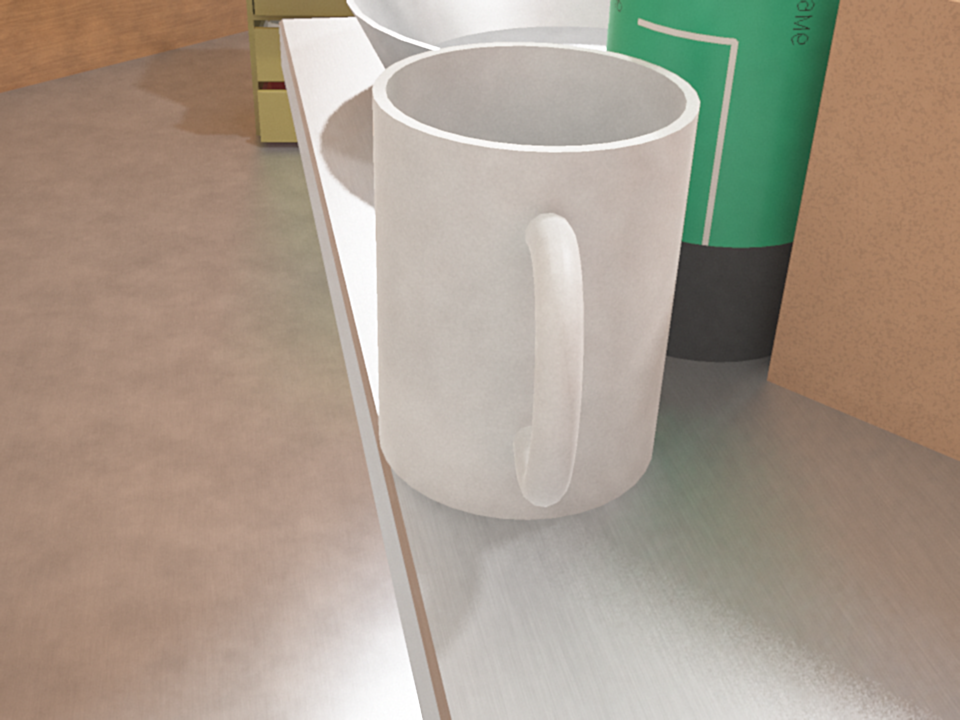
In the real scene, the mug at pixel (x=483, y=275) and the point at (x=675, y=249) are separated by 5.1 cm, point to point.
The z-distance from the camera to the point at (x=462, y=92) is 30.6 cm.
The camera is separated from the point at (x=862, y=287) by 32.0 cm.
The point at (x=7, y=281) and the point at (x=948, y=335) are 170.1 cm apart.
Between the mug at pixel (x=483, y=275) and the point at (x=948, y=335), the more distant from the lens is the point at (x=948, y=335).
